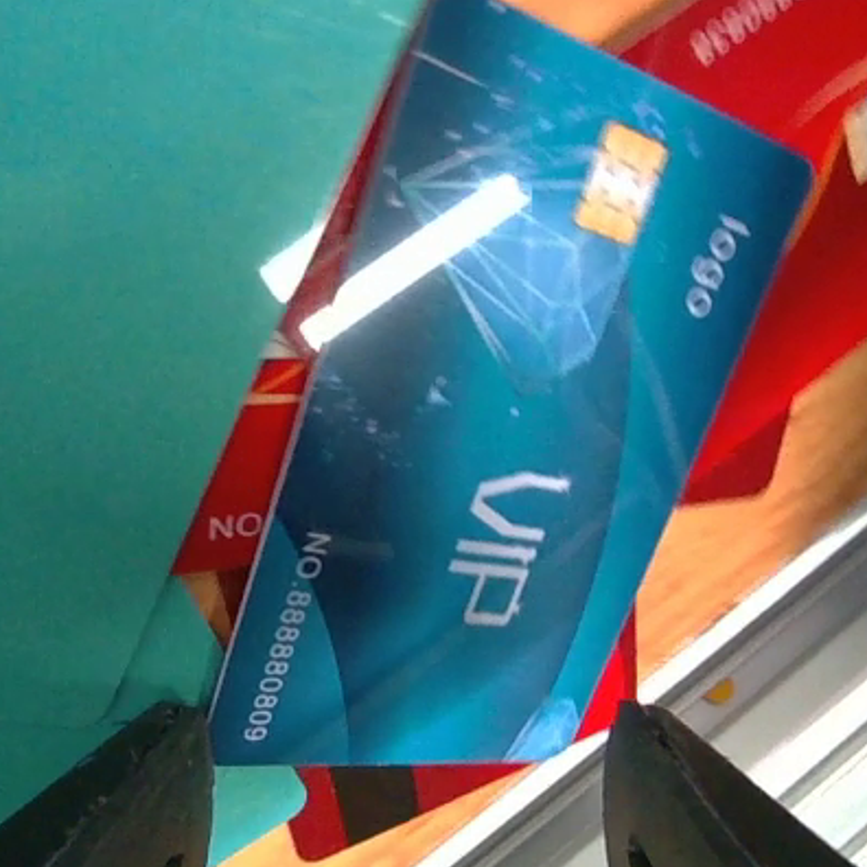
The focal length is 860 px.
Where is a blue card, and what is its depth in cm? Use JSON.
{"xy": [572, 233], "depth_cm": 9.0}
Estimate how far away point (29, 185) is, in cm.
6.8
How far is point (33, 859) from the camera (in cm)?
6.1
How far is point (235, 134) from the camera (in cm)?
7.3
